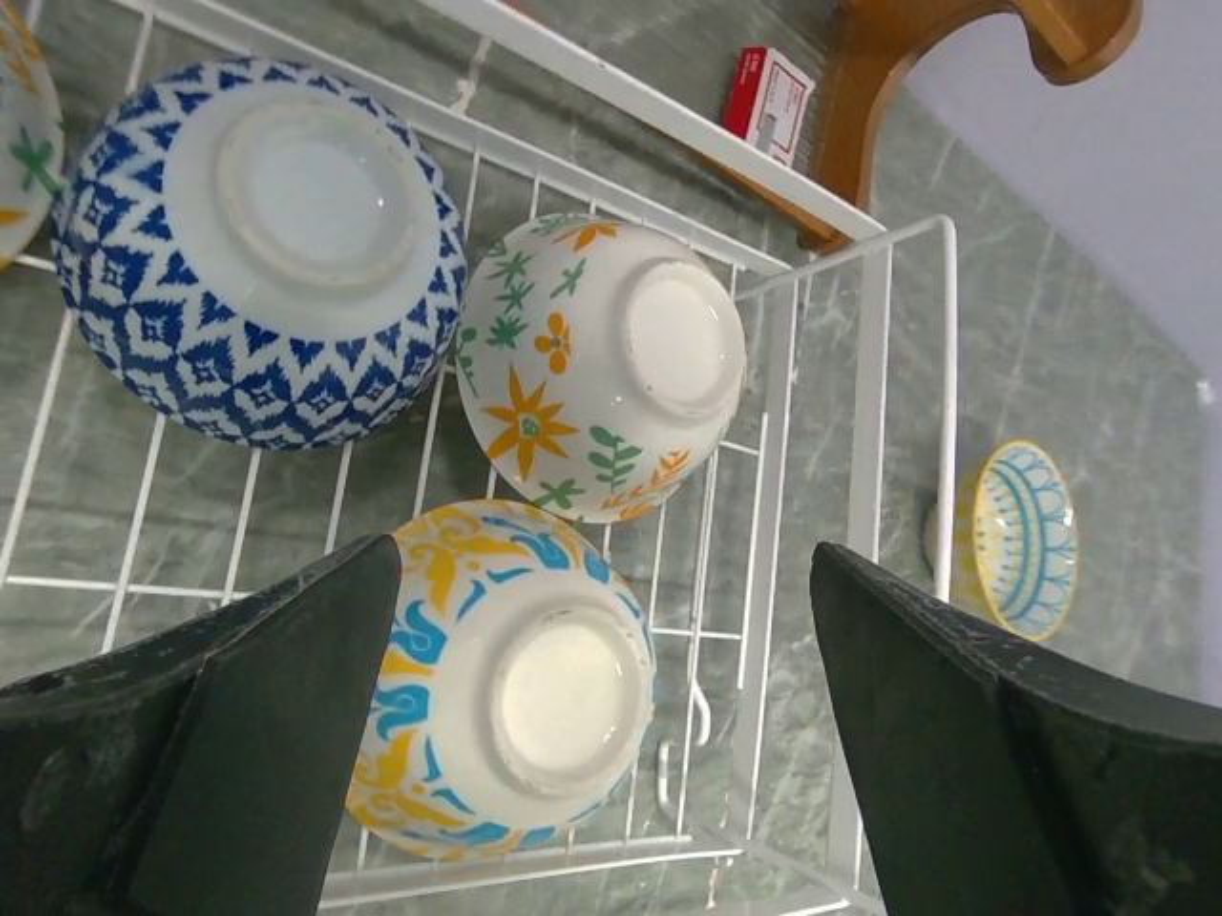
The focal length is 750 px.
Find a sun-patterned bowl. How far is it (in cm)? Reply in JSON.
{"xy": [510, 714], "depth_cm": 20.3}
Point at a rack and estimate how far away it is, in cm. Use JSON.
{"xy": [485, 147], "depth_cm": 32.3}
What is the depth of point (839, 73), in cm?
45.4
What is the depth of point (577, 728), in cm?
21.4
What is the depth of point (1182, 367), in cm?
76.3
